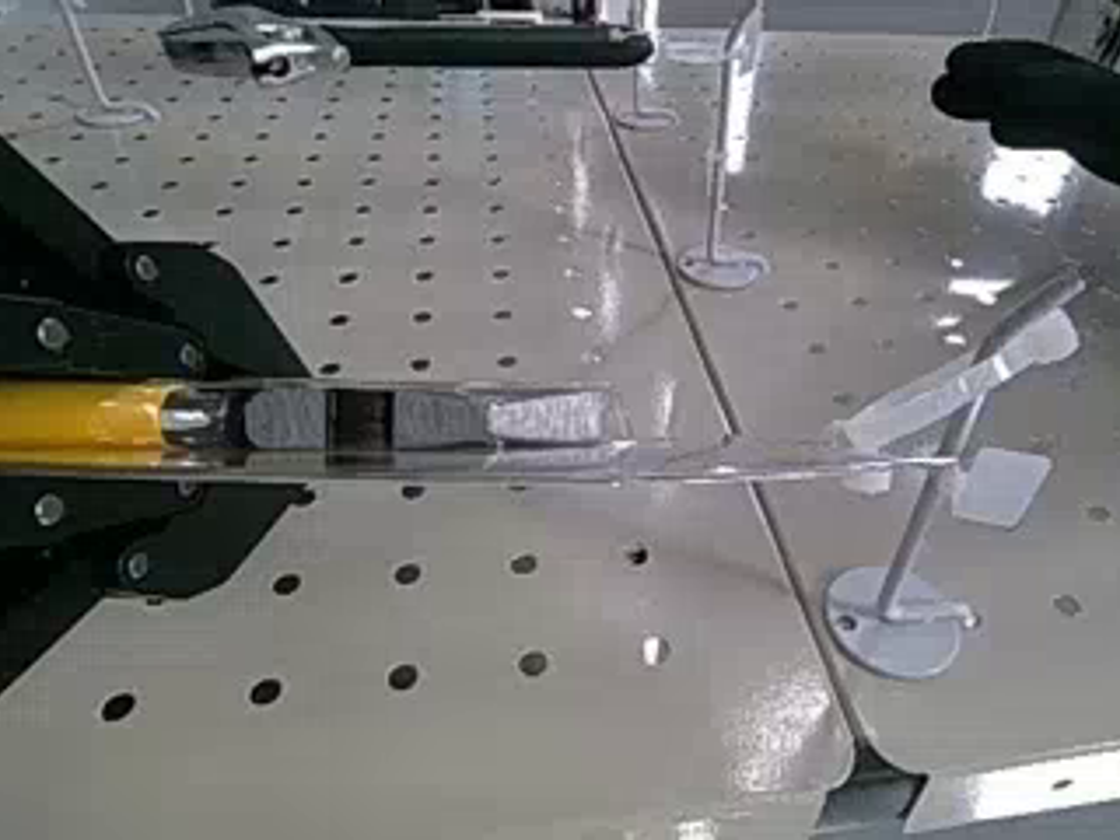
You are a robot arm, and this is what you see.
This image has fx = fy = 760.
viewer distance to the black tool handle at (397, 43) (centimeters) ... 22.9
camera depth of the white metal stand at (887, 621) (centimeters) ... 18.5
